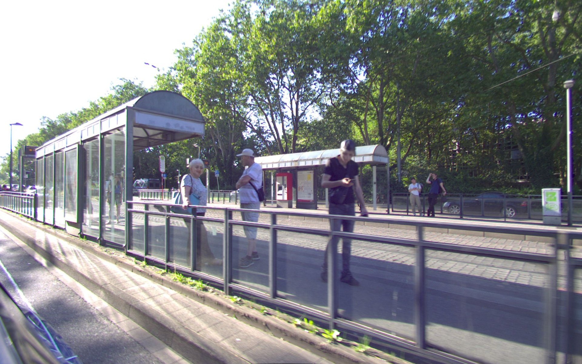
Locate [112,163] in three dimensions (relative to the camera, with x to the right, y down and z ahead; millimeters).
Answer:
(-3392, -330, 5907)

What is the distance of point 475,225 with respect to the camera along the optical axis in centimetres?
931

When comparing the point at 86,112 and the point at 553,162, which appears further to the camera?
the point at 86,112

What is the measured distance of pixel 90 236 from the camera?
7.02 m

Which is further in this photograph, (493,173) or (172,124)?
(493,173)

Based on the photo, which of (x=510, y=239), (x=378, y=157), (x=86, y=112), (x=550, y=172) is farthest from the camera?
(x=86, y=112)

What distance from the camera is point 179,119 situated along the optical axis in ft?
20.4

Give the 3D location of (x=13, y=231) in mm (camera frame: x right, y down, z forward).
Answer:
(-8436, 1518, 9338)

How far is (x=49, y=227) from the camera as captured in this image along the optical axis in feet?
30.2

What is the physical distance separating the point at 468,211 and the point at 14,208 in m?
20.0

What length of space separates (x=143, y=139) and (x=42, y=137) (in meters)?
90.3

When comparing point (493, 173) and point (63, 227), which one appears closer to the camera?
point (63, 227)

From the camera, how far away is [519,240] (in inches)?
334

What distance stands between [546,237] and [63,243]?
12401mm

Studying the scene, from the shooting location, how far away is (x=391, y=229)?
1087 centimetres

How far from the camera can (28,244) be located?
7.63 meters

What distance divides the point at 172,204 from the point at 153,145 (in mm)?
4612

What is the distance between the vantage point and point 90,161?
22.6ft

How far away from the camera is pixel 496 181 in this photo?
24.8m

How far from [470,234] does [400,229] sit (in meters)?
2.16

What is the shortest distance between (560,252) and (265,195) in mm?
7106

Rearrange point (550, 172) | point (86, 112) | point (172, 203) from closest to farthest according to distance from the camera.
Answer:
point (172, 203) → point (550, 172) → point (86, 112)

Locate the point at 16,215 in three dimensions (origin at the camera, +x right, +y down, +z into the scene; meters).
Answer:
(-11.68, 1.46, 13.07)
